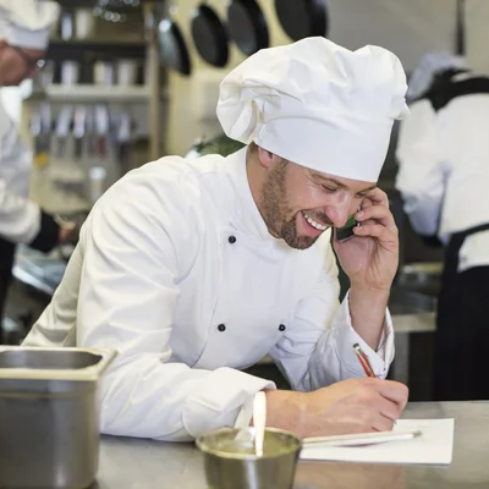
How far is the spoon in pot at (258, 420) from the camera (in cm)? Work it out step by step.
Edge pixels: (259, 391), (259, 456)
Actual size ≈ 8.5 cm
Size in pixels = 456 - 391 = 65 px
Focal length ≈ 1020 px
Depth = focal length * actual size / size in pixels = 1020 * 8.5 / 65 = 133.4 cm
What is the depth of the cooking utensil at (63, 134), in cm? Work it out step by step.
Edge pixels: (65, 104), (59, 158)
Actual size ≈ 32.2 cm
Size in pixels = sqrt((65 - 59)^2 + (158 - 104)^2) = 54 px
Depth = focal length * actual size / size in pixels = 1020 * 32.2 / 54 = 608.2 cm
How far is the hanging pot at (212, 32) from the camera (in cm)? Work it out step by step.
Edge pixels: (201, 3), (222, 67)
Actual size ≈ 34.8 cm
Size in pixels = sqrt((222 - 201)^2 + (67 - 3)^2) = 67 px
Depth = focal length * actual size / size in pixels = 1020 * 34.8 / 67 = 529.8 cm
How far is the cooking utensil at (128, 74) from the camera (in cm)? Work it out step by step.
Edge pixels: (127, 59), (127, 85)
Actual size ≈ 16.1 cm
Size in pixels = 85 - 59 = 26 px
Depth = focal length * actual size / size in pixels = 1020 * 16.1 / 26 = 631.6 cm
